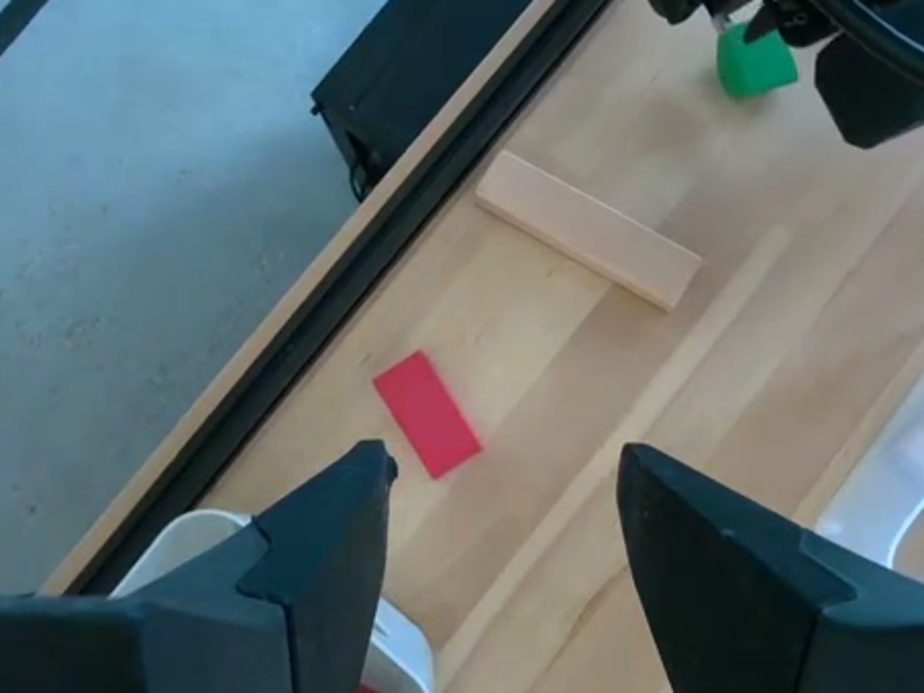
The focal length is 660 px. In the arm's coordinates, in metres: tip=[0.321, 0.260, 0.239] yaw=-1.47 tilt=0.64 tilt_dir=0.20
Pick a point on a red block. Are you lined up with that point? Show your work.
Red block: pixel (408, 386)
Going straight down, the gripper lands at: (500, 533)
Error right in the image: about -0.045 m
Error up in the image: about 0.073 m
Image right, in the arm's axes = (cos(yaw), sin(yaw)) = (cos(-1.47), sin(-1.47)) = (0.101, -0.995)
Image up, in the arm's axes = (-sin(yaw), cos(yaw)) = (0.995, 0.101)
Move = error right * image right + error up * image up = -0.045 * (0.101, -0.995) + 0.073 * (0.995, 0.101) = (0.068, 0.052) m
Goal = tip + move = (0.321, 0.260) + (0.068, 0.052) = (0.389, 0.312) m
Length of the move = sqrt(0.068^2 + 0.052^2) = 0.086 m
Lined up (within 0.02 m)? 0.086 >= 0.02, so no
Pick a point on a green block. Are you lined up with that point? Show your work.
Green block: pixel (753, 64)
Going straight down, the gripper lands at: (500, 533)
Error right in the image: about 0.140 m
Error up in the image: about 0.238 m
Image right, in the arm's axes = (cos(yaw), sin(yaw)) = (cos(-1.47), sin(-1.47)) = (0.101, -0.995)
Image up, in the arm's axes = (-sin(yaw), cos(yaw)) = (0.995, 0.101)
Move = error right * image right + error up * image up = 0.140 * (0.101, -0.995) + 0.238 * (0.995, 0.101) = (0.251, -0.115) m
Goal = tip + move = (0.321, 0.260) + (0.251, -0.115) = (0.572, 0.145) m
Length of the move = sqrt(0.251^2 + (-0.115)^2) = 0.276 m
Lined up (within 0.02 m)? 0.276 >= 0.02, so no
